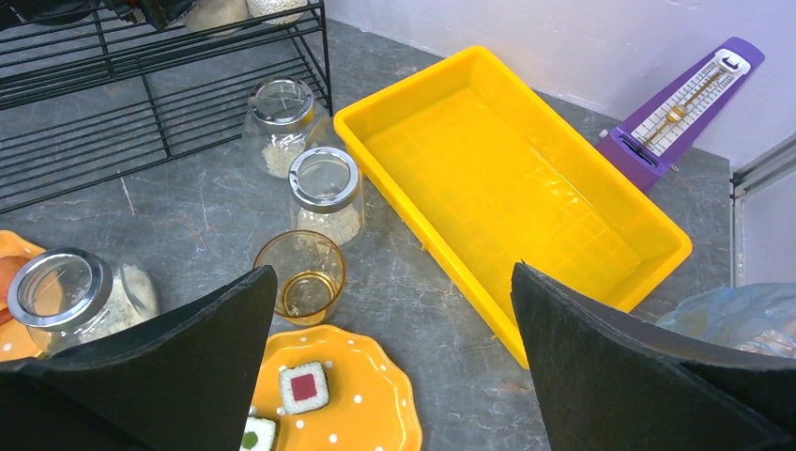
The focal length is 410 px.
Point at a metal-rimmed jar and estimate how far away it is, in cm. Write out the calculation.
Pixel: (324, 176)
Endpoints: (290, 199), (363, 197)
Span in the image = √((363 − 290)² + (199 − 197)²) = 73 px
Physical span ≈ 7.1 cm
Distance from the camera = focal length × physical span ÷ span in the image = 410 × 7.1 ÷ 73 = 39.9 cm
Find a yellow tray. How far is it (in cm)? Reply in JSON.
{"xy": [507, 194], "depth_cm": 52.4}
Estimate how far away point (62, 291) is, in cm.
32.7
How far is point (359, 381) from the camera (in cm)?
40.3
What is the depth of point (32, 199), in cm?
46.3
